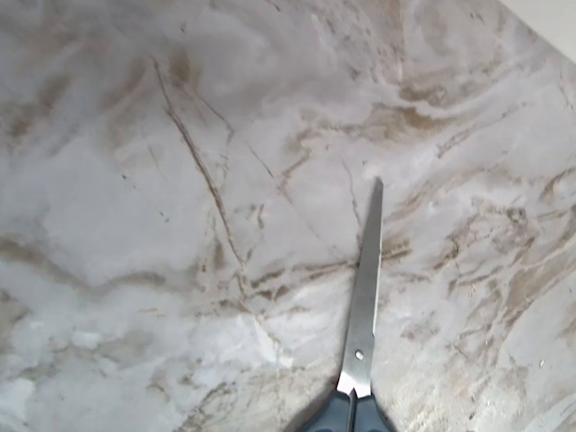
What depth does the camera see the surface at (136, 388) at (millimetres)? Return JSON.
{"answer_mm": 212}
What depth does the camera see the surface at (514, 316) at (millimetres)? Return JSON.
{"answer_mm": 199}
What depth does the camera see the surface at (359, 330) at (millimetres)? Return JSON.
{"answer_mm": 199}
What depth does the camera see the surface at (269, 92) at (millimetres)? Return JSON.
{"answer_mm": 195}
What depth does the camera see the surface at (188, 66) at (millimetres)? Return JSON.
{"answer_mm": 196}
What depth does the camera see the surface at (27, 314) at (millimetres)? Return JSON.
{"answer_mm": 210}
